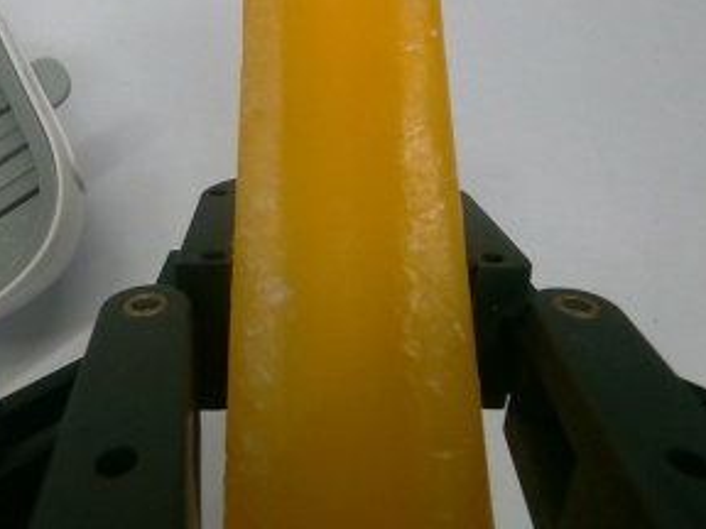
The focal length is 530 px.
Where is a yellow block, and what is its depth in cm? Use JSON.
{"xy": [356, 442], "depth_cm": 6.6}
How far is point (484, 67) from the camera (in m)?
0.25
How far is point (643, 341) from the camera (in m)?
0.07
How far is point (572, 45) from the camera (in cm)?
25.3
